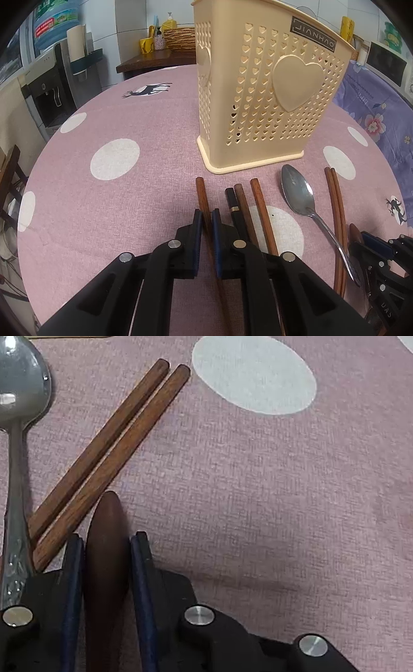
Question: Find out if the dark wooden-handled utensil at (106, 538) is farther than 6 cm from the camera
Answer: yes

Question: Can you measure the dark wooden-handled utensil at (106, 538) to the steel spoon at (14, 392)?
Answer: 8.5 cm

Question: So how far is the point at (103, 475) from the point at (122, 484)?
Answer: 0.9 cm

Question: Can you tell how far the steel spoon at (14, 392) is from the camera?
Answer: 14.4 cm

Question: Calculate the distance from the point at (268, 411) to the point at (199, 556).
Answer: 8.3 cm

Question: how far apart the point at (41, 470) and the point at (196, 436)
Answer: 6.8 cm

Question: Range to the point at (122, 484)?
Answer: 14.4 cm

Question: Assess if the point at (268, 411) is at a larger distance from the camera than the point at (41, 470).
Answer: yes

